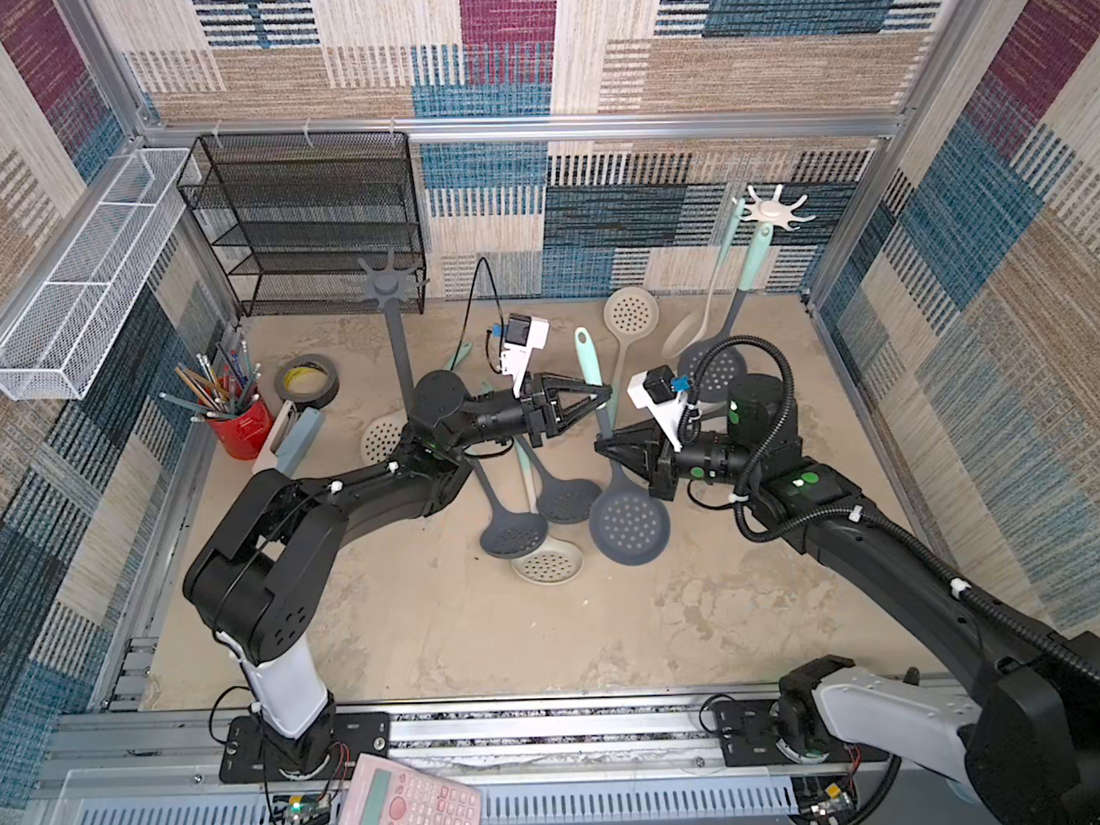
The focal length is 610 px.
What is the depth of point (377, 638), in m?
0.838
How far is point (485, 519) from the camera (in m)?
0.935
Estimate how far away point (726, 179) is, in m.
1.064
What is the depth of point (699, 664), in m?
0.809
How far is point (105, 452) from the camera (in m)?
0.872
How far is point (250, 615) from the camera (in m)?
0.468
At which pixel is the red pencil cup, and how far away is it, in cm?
(240, 422), 93.2 cm
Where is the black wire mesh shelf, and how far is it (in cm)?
(296, 221), 110.2 cm
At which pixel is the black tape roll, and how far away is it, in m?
(332, 376), 1.088 m
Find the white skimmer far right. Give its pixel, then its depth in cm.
(631, 313), 117.5 cm
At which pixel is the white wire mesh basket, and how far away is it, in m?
(58, 343), 0.720 m
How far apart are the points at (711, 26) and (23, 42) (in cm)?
88.1
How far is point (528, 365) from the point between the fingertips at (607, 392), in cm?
10.1
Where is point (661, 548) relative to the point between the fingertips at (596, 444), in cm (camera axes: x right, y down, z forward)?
8.4, 13.3, 1.3
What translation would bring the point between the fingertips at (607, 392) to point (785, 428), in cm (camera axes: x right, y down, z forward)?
15.8, 3.0, -11.3
